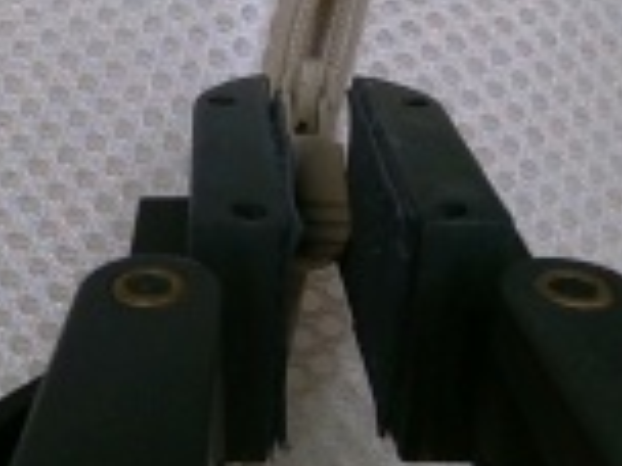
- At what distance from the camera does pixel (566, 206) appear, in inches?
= 5
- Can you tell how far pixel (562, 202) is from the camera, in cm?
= 14
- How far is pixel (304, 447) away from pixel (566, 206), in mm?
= 53
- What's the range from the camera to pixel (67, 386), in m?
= 0.06
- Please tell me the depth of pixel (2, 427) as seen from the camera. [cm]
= 7
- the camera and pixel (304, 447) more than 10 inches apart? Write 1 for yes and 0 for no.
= 0
